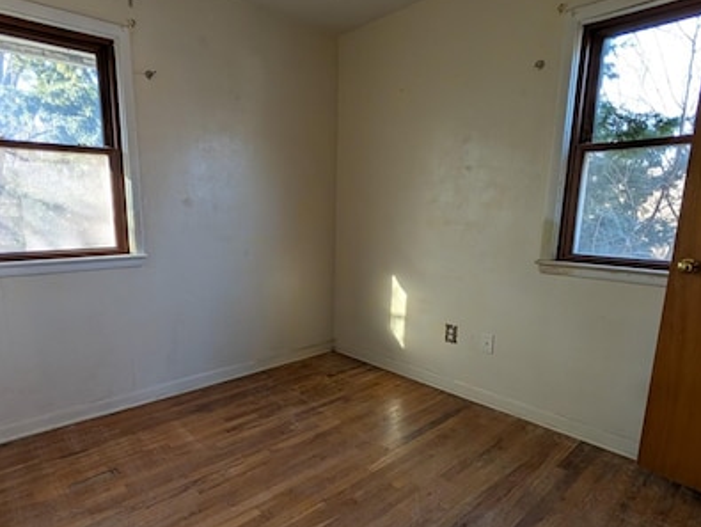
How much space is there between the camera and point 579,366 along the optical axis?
248 cm

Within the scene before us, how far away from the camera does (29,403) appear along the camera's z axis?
6.98 feet

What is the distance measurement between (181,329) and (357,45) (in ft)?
8.02

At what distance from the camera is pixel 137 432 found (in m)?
2.26

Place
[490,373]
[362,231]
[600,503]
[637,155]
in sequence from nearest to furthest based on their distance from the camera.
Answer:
[600,503] < [637,155] < [490,373] < [362,231]

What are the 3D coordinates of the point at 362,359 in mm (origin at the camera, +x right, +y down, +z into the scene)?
(68, 800, 3578)

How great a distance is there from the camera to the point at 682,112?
2.19 m

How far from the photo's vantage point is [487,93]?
2.72 metres

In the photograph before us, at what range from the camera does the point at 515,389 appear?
8.93ft

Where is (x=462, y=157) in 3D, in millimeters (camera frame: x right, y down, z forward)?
(659, -649, 2858)

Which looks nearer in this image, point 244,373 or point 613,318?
point 613,318

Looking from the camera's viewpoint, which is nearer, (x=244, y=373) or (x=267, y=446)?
(x=267, y=446)

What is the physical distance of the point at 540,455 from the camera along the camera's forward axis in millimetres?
2299

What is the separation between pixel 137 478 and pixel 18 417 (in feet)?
2.77

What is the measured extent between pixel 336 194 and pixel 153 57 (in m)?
1.68

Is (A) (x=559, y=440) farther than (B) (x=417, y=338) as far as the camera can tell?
No

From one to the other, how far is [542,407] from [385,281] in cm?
132

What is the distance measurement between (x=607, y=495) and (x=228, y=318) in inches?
91.9

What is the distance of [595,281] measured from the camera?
7.87 feet

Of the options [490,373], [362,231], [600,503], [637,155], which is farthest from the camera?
[362,231]

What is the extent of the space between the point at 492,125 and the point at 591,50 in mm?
548

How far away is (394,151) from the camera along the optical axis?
3.22 m

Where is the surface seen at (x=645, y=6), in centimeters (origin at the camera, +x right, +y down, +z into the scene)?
(130, -115, 223)
